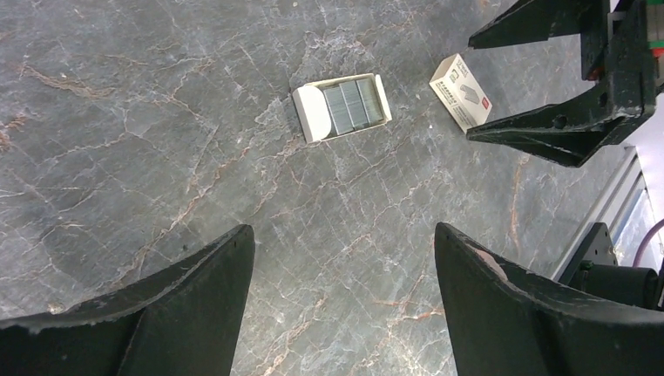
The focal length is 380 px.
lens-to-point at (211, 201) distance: 18.3cm
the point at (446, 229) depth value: 13.6cm
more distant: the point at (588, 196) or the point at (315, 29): the point at (588, 196)
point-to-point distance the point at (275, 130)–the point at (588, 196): 41.5cm
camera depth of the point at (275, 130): 20.5cm
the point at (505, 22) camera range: 26.4cm
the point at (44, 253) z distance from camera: 14.5cm
